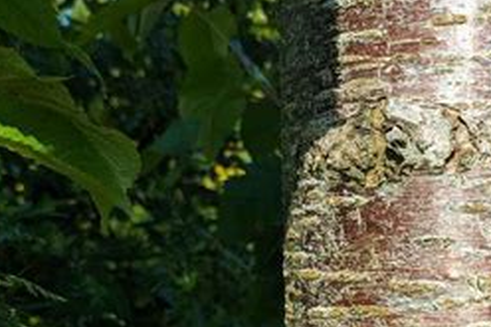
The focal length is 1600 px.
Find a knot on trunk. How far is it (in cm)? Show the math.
Pixel: (392, 145)
Endpoints: (309, 157), (470, 133)
Span in pixels = sqrt((470 - 309)^2 + (157 - 133)^2) = 163 px
Real span: about 8.4 cm
Distance = focal length * real span / span in pixels = 1600 * 8.4 / 163 = 82.5 cm
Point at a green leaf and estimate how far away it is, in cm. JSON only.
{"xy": [60, 145], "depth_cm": 78.8}
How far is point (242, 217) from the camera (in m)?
1.18
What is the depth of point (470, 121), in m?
0.83
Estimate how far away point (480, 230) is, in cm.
83.0
